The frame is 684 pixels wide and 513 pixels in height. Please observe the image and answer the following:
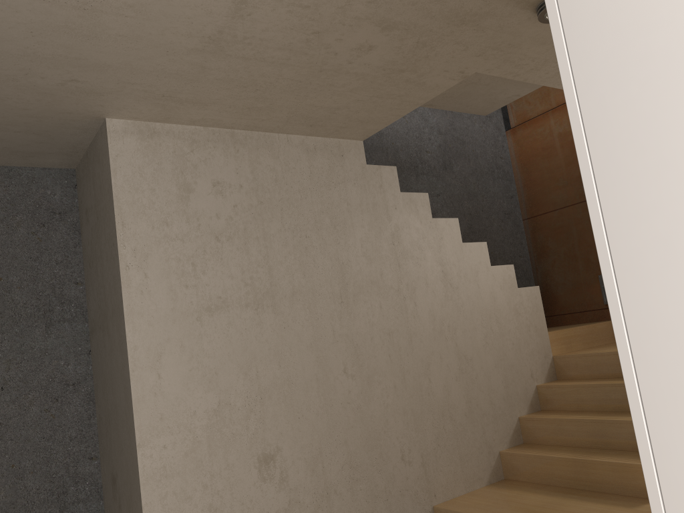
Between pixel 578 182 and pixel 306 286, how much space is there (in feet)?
10.4

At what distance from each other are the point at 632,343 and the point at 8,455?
3.27m

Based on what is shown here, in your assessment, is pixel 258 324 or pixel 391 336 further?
pixel 391 336

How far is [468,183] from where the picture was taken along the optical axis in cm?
555

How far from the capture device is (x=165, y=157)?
3.08m

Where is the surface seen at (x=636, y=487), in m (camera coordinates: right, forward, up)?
(1.60, 3.21, -1.25)

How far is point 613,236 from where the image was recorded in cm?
89

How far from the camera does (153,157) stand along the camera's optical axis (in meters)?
3.05

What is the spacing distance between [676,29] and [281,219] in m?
2.72

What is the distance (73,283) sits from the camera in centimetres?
346

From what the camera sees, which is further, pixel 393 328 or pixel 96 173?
pixel 393 328

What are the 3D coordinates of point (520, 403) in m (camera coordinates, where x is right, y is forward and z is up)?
(1.26, 4.19, -1.04)

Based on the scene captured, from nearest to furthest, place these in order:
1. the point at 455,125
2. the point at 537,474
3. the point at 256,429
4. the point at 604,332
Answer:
the point at 256,429 < the point at 537,474 < the point at 604,332 < the point at 455,125

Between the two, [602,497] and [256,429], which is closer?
[256,429]

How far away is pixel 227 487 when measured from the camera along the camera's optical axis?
292 centimetres

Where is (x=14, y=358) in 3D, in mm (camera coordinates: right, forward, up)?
(-1782, 3222, -554)

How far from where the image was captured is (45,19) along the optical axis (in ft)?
6.82

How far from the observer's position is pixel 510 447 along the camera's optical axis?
4050mm

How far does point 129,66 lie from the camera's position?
8.16 ft

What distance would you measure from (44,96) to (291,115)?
122 cm

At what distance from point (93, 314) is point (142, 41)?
1.69m

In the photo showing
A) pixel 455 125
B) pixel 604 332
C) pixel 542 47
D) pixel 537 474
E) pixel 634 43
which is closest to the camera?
pixel 634 43

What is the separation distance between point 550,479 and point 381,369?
1268 mm
